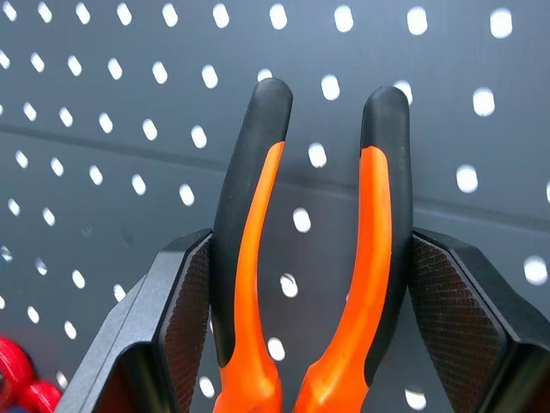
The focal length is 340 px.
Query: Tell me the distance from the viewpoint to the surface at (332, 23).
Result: 11.9 centimetres
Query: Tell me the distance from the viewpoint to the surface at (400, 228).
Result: 8.2 centimetres
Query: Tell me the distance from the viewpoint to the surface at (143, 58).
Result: 13.9 centimetres
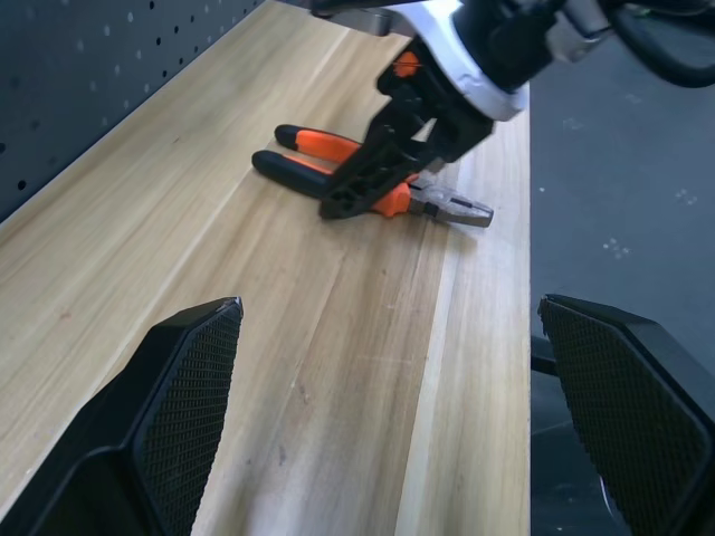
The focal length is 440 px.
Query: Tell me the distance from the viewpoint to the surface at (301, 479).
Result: 18.3 centimetres
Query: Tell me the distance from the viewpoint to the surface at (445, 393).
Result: 21.7 centimetres
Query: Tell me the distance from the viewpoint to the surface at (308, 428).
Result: 19.6 centimetres
